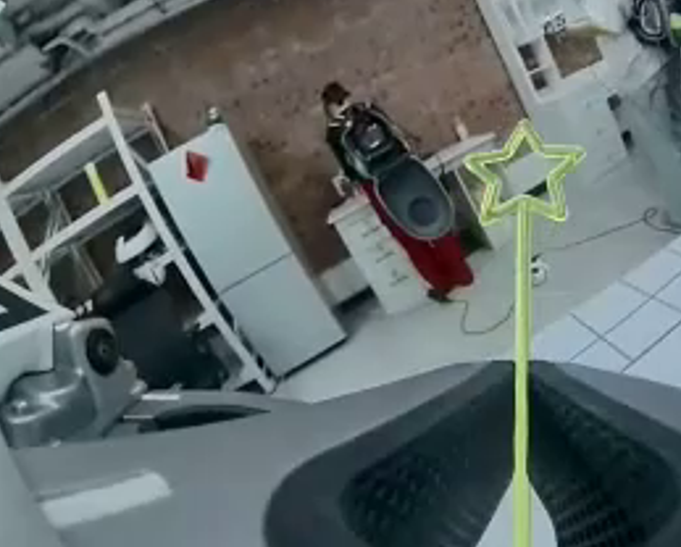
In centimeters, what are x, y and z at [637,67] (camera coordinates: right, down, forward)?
(111.6, -79.3, 110.3)

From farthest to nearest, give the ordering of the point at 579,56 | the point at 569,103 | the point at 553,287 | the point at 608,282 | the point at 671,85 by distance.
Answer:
the point at 579,56
the point at 569,103
the point at 553,287
the point at 608,282
the point at 671,85

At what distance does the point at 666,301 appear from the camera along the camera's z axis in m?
0.295

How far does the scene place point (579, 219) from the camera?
217.3 centimetres

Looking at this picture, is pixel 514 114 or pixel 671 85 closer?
pixel 671 85

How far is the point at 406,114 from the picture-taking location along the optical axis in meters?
2.863

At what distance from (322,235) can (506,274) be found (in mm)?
1464

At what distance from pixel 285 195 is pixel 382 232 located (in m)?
0.899

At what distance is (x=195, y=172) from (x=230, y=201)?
25.7 cm

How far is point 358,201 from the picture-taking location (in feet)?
8.583

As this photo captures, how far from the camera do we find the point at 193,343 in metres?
2.354

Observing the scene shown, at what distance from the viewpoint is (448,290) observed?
2.412 metres

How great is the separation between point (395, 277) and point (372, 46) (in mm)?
1711

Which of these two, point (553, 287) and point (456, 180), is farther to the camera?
point (456, 180)

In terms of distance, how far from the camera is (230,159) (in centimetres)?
240.3

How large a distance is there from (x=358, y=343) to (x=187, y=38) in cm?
242.6

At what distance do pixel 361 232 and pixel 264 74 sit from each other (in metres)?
1.382

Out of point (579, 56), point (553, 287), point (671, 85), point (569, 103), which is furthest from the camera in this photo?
point (579, 56)

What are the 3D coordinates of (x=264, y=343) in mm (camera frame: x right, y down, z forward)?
(-476, 430, 2711)

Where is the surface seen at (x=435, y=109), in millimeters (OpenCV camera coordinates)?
(660, -1243, 2842)

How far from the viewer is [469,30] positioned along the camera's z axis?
8.693 feet

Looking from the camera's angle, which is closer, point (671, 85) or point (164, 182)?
point (671, 85)

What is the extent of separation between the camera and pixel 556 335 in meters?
0.374
